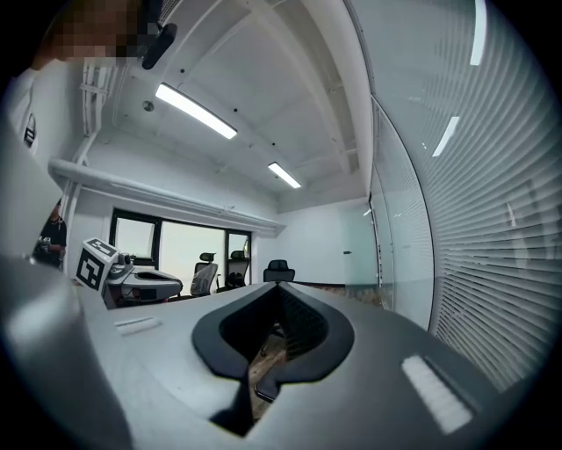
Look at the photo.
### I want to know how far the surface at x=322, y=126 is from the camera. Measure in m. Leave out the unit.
2.34

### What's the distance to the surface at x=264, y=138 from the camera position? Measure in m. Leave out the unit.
2.61

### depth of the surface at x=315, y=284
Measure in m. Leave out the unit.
3.87

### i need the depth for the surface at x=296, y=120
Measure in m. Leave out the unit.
2.22

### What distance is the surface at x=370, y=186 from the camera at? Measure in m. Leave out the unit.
2.52

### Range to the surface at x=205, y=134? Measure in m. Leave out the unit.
2.20

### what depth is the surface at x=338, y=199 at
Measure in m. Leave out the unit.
4.00

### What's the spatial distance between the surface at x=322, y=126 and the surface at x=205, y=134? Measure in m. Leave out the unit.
2.45

